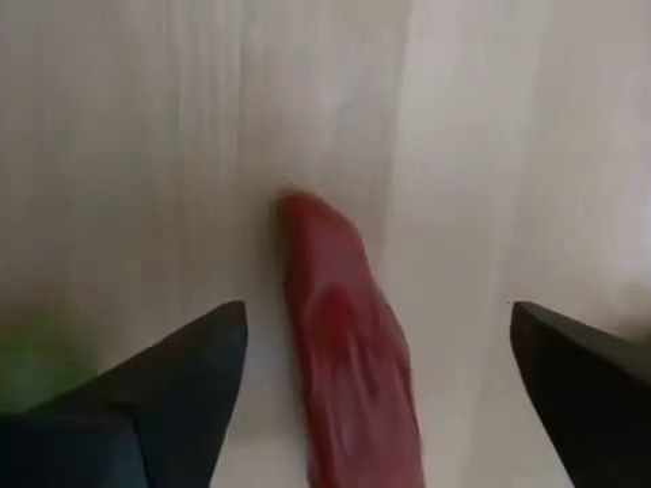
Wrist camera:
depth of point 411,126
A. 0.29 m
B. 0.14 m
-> B. 0.14 m
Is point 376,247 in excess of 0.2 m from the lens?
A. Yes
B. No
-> B. No
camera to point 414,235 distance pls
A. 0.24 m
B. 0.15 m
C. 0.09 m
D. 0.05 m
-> B. 0.15 m
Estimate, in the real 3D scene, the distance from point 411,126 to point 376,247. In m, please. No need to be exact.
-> 0.04 m
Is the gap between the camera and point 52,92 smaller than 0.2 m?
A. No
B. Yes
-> B. Yes
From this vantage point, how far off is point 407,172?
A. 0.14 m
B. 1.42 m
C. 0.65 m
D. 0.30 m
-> A. 0.14 m
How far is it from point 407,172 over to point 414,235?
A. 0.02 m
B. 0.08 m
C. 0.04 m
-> A. 0.02 m
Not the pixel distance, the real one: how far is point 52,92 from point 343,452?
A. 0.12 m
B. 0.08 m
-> A. 0.12 m
